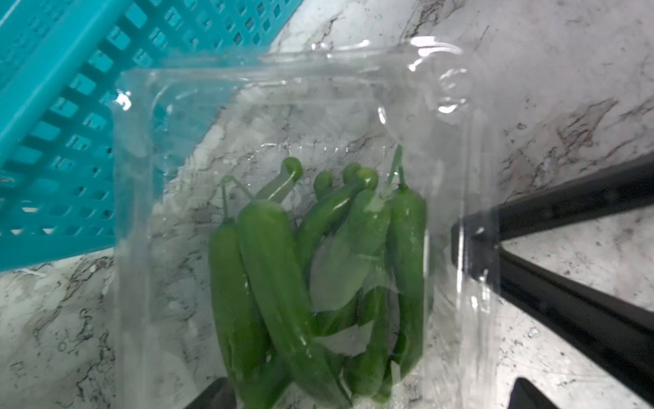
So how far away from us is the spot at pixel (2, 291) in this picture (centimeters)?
22.0
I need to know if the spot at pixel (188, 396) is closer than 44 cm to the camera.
Yes.
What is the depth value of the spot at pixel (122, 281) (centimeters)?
19.5
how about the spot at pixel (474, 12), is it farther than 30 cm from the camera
No.
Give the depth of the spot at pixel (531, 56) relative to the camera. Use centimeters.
16.9
